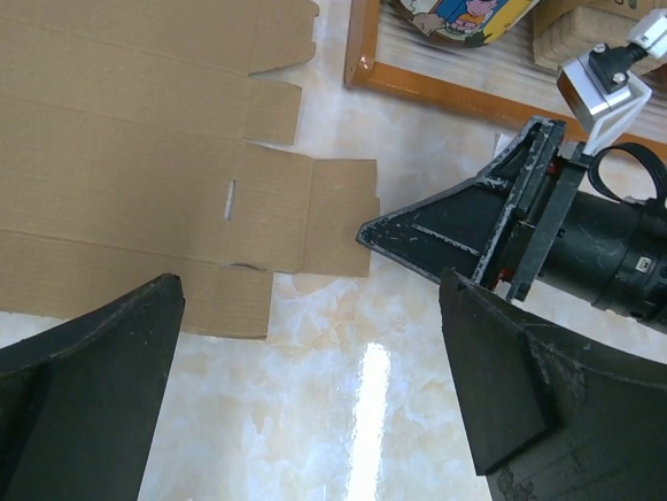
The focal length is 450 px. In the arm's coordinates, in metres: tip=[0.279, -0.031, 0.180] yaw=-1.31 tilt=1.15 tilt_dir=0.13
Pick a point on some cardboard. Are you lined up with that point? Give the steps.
Cardboard: pixel (105, 105)
Spot straight below the gripper: (244, 315)
Gap right in the picture ~ -0.102 m
Gap up in the picture ~ 0.139 m
Picture right, in the arm's axes = (cos(yaw), sin(yaw)) = (cos(-1.31), sin(-1.31)) = (0.258, -0.966)
Picture up, in the arm's axes = (-sin(yaw), cos(yaw)) = (0.966, 0.258)
Move = gap right * picture right + gap up * picture up = -0.102 * (0.258, -0.966) + 0.139 * (0.966, 0.258) = (0.108, 0.134) m
Target = tip + move = (0.279, -0.031) + (0.108, 0.134) = (0.387, 0.103) m
Distance to move = sqrt(0.108**2 + 0.134**2) = 0.172 m
Lined up (within 0.02 m)? 0.172 >= 0.02, so no
